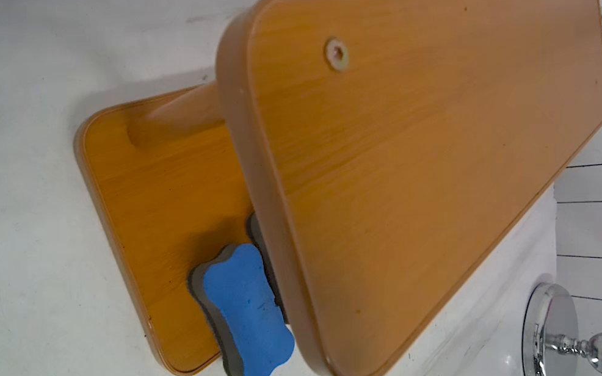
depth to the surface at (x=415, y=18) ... 13.2 centimeters.
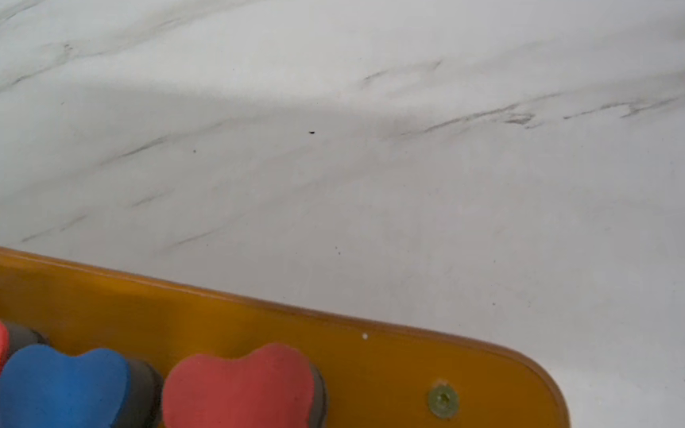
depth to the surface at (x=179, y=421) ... 12.0 centimeters.
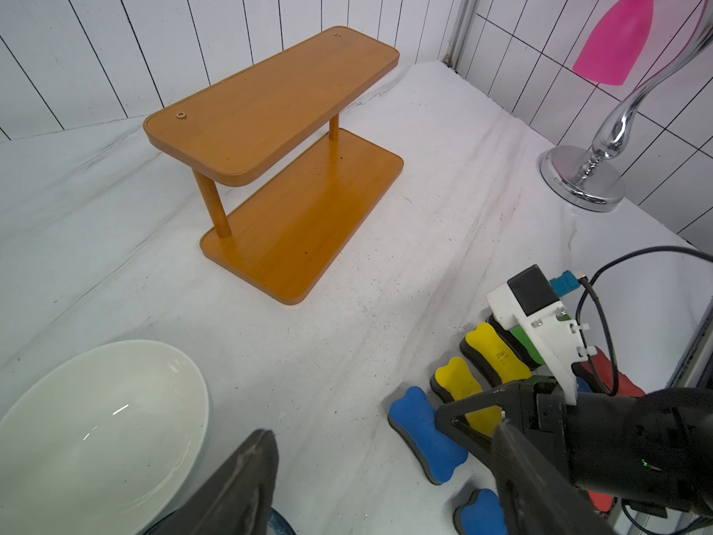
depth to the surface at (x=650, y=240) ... 45.9 centimeters.
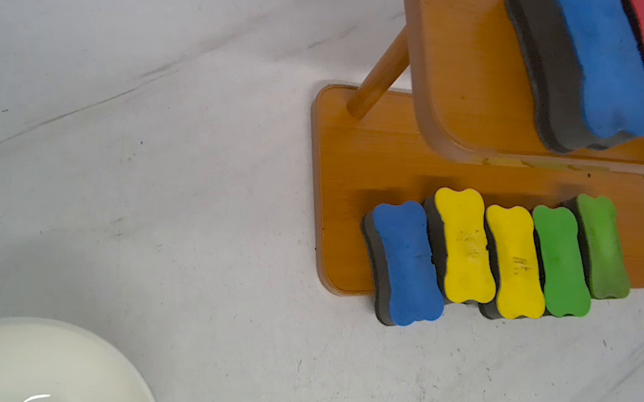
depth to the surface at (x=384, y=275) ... 26.5 centimeters.
